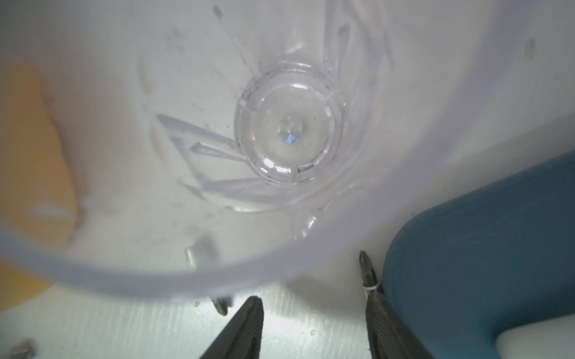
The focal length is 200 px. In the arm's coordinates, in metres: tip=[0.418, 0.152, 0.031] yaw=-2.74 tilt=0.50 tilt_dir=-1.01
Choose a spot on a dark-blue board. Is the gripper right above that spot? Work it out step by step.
Dark-blue board: at (481, 249)
Where the gripper would land: (306, 282)
Error right in the image ≈ 0.091 m
Error up in the image ≈ 0.021 m
Image right, in the arm's axes = (cos(yaw), sin(yaw)) = (cos(-2.74), sin(-2.74)) = (-0.920, -0.391)
Image up, in the arm's axes = (-sin(yaw), cos(yaw)) = (0.391, -0.920)
Move = error right × image right + error up × image up = 0.091 × (-0.920, -0.391) + 0.021 × (0.391, -0.920) = (-0.076, -0.055) m
Goal = tip + move = (0.418, 0.152) + (-0.076, -0.055) = (0.342, 0.097) m
Length of the move = √((-0.076)² + (-0.055)²) = 0.094 m
Lined up (within 0.02 m)? 0.094 ≥ 0.02, so no
